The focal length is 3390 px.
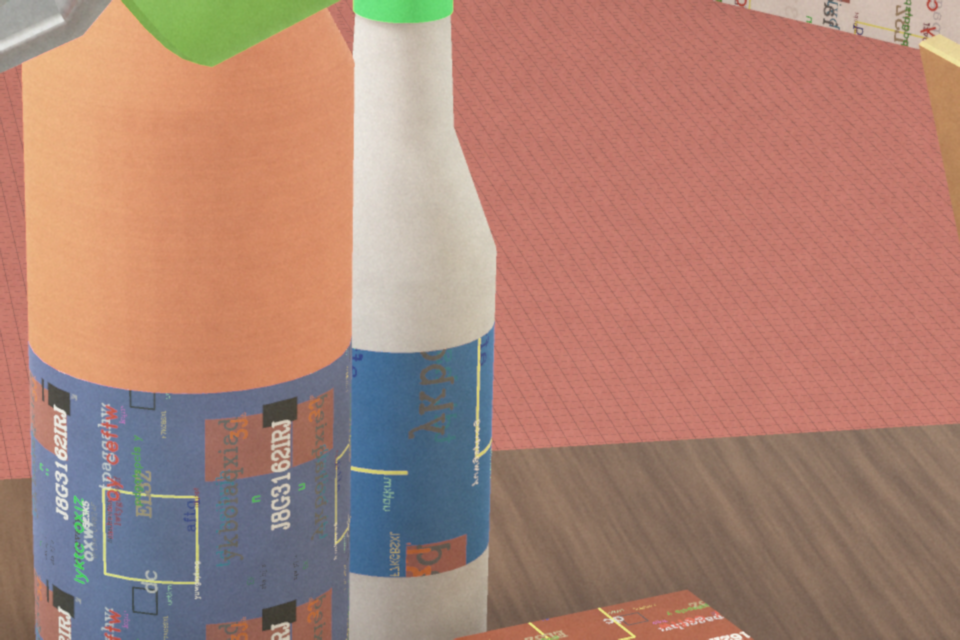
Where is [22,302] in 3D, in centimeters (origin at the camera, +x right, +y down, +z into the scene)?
(-43.5, -1.7, 322.4)

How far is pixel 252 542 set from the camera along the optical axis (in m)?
0.91

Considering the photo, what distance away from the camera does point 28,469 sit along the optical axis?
285.0 centimetres

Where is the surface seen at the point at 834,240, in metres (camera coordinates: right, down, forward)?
(0.360, -0.081, 3.448)

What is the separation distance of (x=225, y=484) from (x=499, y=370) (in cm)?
219.3

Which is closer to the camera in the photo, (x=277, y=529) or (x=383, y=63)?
(x=277, y=529)

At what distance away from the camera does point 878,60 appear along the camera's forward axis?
406.9cm

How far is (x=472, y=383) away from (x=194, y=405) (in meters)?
0.17

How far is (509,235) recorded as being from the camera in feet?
11.28

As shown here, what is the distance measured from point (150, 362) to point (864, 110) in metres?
3.05

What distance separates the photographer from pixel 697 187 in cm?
359.8

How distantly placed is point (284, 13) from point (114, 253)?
433 millimetres

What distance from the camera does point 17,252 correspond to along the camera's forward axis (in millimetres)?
3356

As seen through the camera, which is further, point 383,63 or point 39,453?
point 383,63

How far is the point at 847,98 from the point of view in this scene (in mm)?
3918

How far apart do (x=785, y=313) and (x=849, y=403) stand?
0.23 metres

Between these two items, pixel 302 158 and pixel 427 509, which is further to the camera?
pixel 427 509

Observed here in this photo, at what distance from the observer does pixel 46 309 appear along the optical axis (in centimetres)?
89.7

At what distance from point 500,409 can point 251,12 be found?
2560mm

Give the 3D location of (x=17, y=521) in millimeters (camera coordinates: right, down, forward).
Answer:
(-162, 70, 1184)

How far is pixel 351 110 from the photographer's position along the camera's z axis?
2.943 feet
